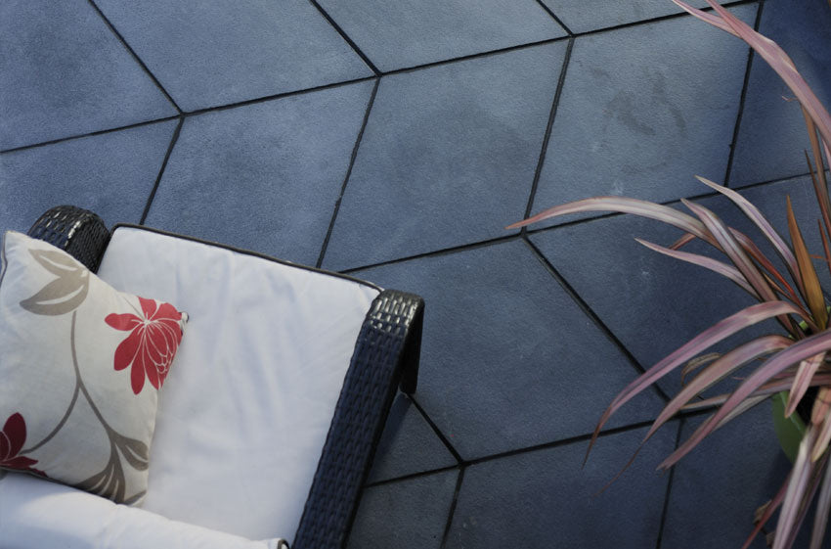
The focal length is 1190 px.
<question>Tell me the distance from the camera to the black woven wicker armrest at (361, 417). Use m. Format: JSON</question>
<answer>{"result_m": 2.18}</answer>
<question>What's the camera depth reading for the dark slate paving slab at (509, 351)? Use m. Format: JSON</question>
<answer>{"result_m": 2.77}</answer>
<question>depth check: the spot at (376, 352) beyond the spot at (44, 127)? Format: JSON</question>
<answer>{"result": false}</answer>
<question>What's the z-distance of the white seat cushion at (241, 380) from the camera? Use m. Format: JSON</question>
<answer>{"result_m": 2.30}</answer>
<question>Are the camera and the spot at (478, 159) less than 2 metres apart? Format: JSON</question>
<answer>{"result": false}</answer>
